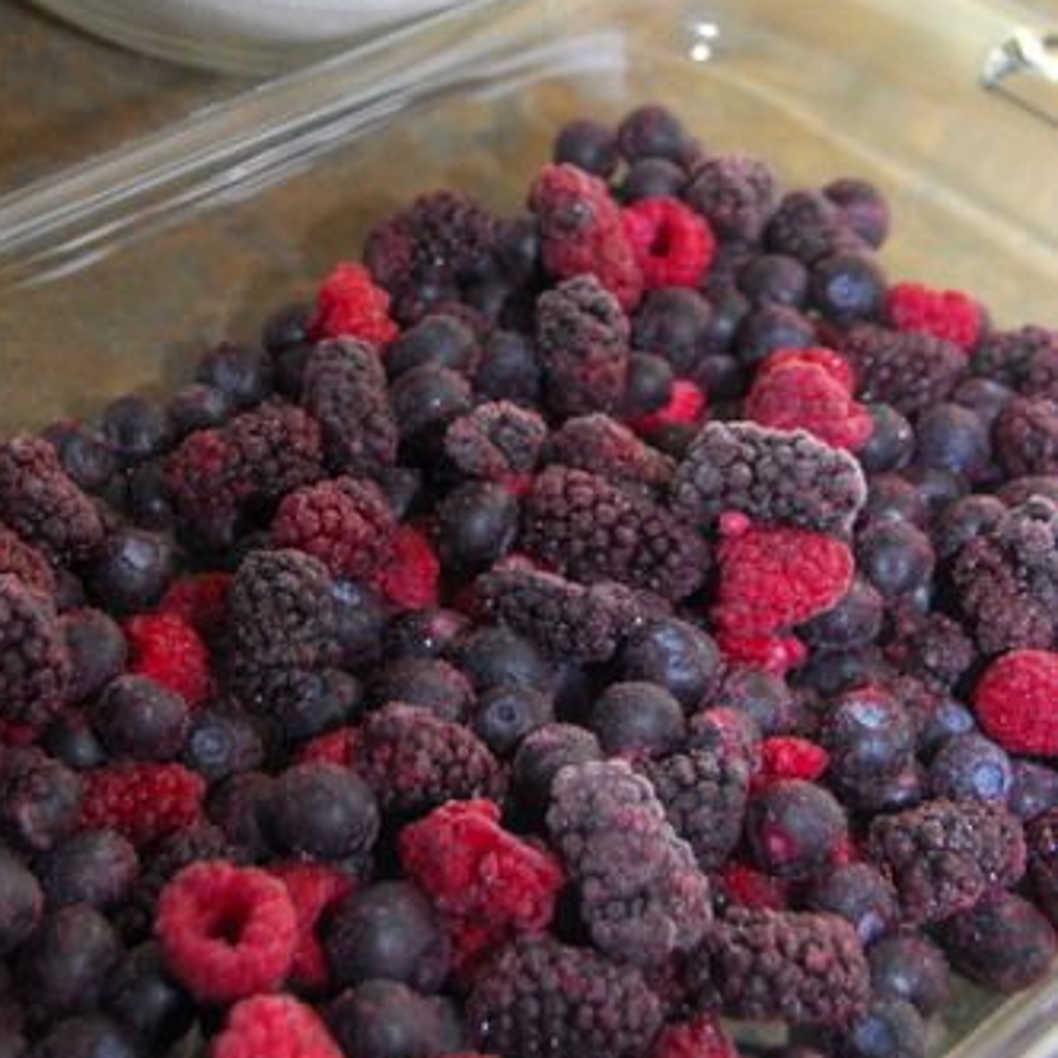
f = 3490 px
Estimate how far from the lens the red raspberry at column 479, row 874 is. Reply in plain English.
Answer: The range from the camera to the red raspberry at column 479, row 874 is 411 millimeters.
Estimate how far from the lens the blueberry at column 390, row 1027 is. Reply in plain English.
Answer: The range from the camera to the blueberry at column 390, row 1027 is 395 millimeters.
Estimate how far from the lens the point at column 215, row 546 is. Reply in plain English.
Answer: The range from the camera to the point at column 215, row 546 is 470 millimeters.
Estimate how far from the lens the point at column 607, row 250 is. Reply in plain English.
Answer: The range from the camera to the point at column 607, row 250 is 514 millimeters.
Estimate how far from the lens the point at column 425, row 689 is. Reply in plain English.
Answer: The range from the camera to the point at column 425, row 689 is 439 millimeters.
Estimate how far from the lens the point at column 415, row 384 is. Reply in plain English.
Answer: The range from the camera to the point at column 415, row 384 is 485 millimeters.
